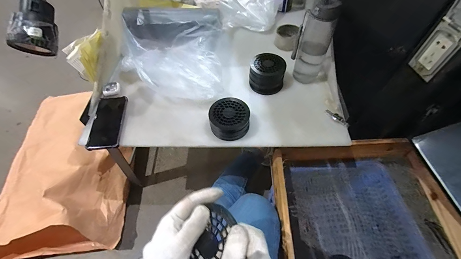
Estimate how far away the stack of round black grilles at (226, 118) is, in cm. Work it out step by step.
Edges: (229, 97), (229, 141)
Actual size ≈ 10.9 cm
Size in the image = 141 - 97 = 44 px
Focal length ≈ 220 px
Distance from the camera = focal length * actual size / size in the image = 220 * 10.9 / 44 = 54.5 cm
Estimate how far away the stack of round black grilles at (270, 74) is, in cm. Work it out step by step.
Edges: (267, 52), (267, 95)
Actual size ≈ 12.2 cm
Size in the image = 95 - 52 = 43 px
Distance from the camera = focal length * actual size / size in the image = 220 * 12.2 / 43 = 62.4 cm
